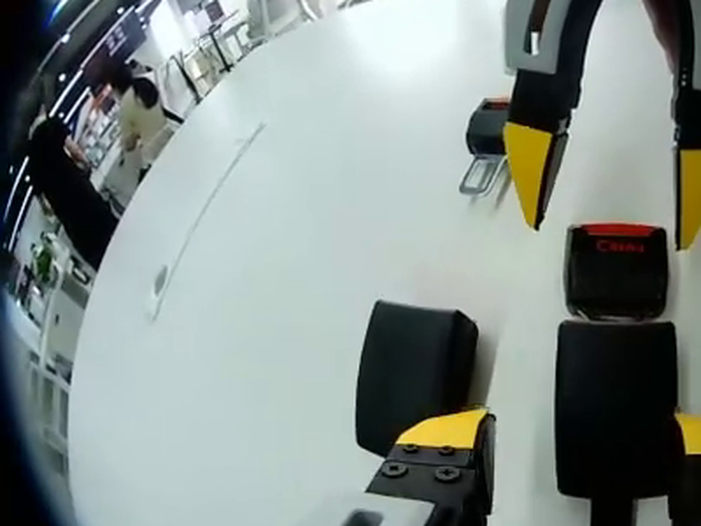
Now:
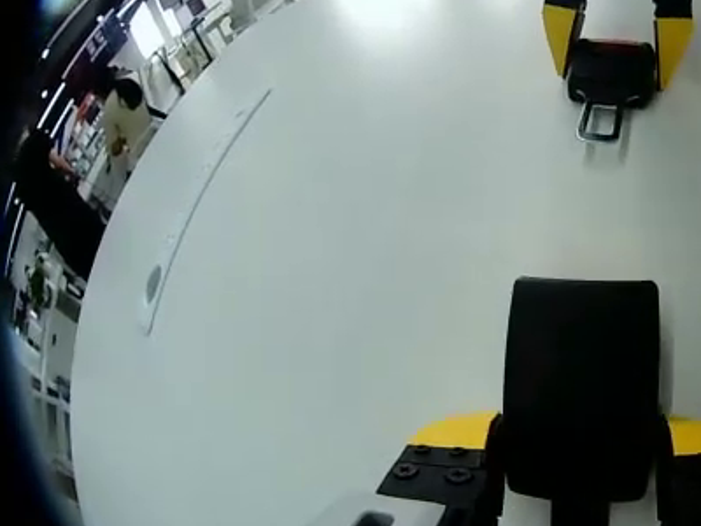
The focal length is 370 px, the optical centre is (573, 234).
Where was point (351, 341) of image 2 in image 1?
[303, 315]
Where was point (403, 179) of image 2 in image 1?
[359, 200]
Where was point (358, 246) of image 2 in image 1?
[320, 247]
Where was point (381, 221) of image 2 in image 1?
[338, 231]
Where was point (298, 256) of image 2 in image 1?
[280, 251]
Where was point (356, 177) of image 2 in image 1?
[328, 195]
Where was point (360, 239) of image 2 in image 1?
[322, 242]
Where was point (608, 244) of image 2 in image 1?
[485, 261]
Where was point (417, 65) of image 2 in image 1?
[390, 103]
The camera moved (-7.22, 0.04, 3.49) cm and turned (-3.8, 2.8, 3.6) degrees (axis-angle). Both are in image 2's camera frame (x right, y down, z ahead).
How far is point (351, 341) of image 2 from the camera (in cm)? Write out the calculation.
In image 1: (303, 315)
Lens distortion: too large to triangulate
Depth: about 14.2 cm
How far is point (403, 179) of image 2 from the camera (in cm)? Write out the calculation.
In image 1: (359, 200)
Lens distortion: too large to triangulate
Depth: about 18.8 cm
